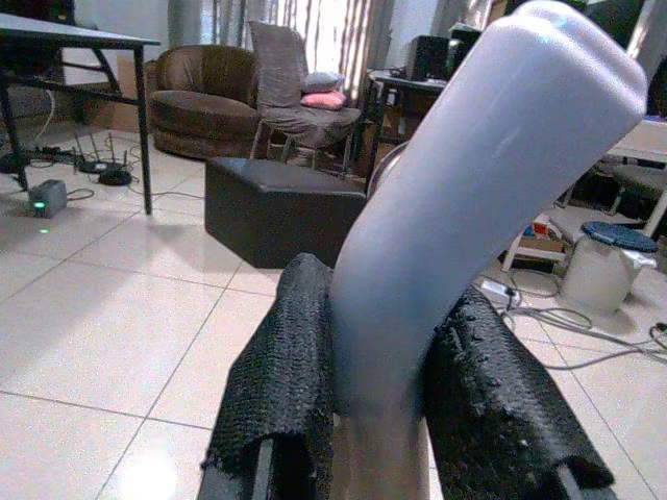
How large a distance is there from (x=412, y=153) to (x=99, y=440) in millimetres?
893

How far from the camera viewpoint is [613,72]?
0.201 ft

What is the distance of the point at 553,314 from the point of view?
1.403 metres

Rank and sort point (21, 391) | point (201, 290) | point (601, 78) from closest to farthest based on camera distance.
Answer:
point (601, 78) → point (21, 391) → point (201, 290)

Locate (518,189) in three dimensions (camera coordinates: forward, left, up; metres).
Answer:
(0.063, -0.028, 0.008)

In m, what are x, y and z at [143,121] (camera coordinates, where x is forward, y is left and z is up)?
(1.472, 0.669, 0.432)

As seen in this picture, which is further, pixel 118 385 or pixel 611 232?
pixel 611 232

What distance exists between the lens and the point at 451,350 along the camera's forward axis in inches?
2.70

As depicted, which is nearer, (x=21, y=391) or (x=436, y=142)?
(x=436, y=142)

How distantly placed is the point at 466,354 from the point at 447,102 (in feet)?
0.132

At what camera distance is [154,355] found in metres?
0.959

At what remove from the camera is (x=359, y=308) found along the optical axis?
0.072 meters

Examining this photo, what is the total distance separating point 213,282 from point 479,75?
1.271 meters

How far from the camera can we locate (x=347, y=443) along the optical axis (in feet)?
0.276

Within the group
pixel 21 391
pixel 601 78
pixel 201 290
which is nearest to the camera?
pixel 601 78

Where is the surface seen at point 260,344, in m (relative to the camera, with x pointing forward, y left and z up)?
(0.067, 0.012, -0.016)

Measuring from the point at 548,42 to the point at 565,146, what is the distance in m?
0.015

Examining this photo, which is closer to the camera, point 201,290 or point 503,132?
point 503,132

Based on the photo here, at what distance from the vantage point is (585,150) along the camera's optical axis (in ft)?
0.205

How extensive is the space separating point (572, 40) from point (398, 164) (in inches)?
1.22

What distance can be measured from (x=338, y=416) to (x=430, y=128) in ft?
0.185

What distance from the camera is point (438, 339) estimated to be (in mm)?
72

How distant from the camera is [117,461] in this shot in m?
0.728
